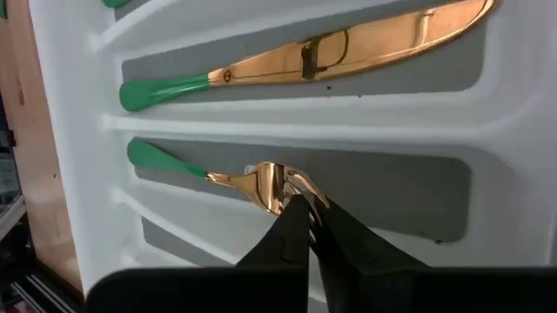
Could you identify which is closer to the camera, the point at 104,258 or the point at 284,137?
the point at 284,137

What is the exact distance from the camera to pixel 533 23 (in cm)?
8.5

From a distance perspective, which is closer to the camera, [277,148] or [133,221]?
[277,148]

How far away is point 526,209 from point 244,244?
5.34 inches

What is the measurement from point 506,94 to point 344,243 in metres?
0.076

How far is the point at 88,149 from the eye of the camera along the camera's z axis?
203 millimetres

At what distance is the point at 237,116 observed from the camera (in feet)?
0.519

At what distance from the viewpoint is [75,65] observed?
7.46 inches

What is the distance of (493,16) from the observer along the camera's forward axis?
3.55 inches

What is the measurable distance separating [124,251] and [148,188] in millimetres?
64

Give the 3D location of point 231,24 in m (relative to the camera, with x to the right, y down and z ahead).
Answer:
(-0.025, -0.071, 0.148)

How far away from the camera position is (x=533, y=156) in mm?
90

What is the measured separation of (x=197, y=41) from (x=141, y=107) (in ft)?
0.228

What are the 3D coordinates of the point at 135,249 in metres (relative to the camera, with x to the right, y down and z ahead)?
(-0.124, 0.079, 0.241)

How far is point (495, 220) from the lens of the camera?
9.9cm

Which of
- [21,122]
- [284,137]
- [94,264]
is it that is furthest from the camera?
[21,122]

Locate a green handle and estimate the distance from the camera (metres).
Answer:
(162, 92), 0.184 metres

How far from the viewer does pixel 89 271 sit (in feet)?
0.718
